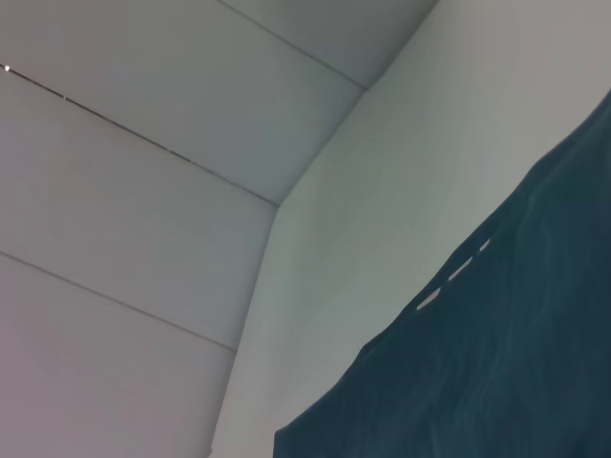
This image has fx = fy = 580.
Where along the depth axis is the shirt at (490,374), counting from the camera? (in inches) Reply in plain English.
Measured from the camera, the shirt at (490,374) is 15.5 inches away.
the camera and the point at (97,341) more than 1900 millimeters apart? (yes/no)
no
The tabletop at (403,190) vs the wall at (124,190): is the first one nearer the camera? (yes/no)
yes
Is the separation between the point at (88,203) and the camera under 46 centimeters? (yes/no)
no
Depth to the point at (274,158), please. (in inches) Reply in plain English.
The point at (274,158) appears at a camera distance of 48.0 inches.
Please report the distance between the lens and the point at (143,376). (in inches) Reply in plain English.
The depth of the point at (143,376) is 39.3 inches.
